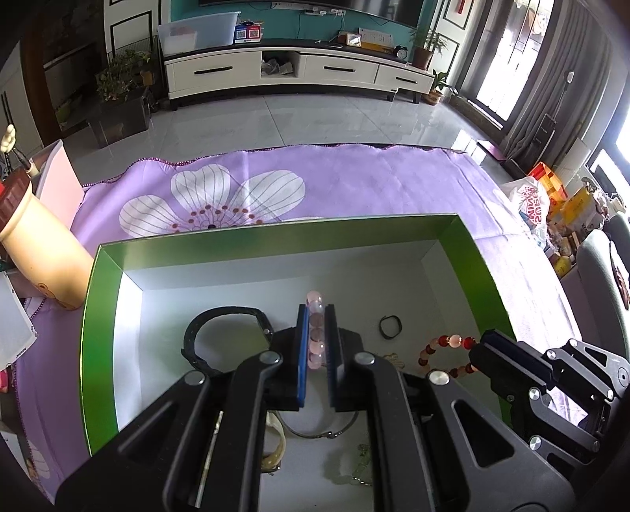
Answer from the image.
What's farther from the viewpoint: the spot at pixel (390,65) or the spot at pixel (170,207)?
The spot at pixel (390,65)
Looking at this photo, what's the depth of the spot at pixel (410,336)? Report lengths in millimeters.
Roughly 186 mm
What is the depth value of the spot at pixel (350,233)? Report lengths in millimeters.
Roughly 166 mm
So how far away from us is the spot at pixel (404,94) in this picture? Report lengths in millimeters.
Roughly 1743 mm
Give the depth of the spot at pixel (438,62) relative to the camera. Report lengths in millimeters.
Roughly 1565 mm
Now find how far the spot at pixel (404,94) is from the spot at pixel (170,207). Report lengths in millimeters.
Roughly 2245 mm
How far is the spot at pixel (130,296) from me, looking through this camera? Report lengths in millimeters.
Roughly 150 mm
